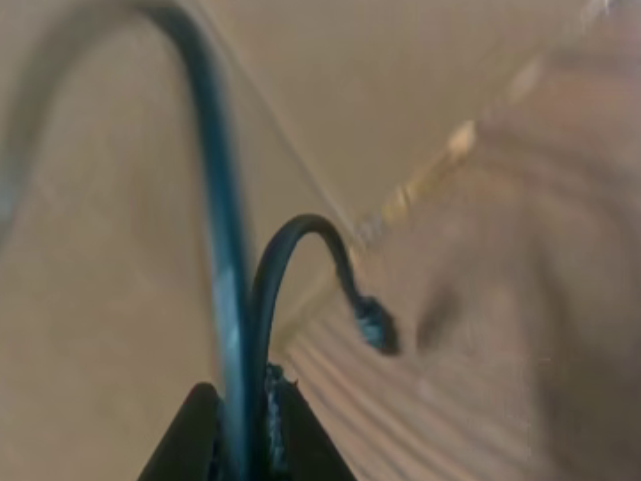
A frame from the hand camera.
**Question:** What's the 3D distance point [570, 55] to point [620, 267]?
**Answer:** 14.0 cm

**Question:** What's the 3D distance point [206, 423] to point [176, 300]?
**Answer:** 16.4 cm

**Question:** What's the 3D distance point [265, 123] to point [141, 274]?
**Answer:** 7.8 cm

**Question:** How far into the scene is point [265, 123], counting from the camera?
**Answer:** 23.1 cm

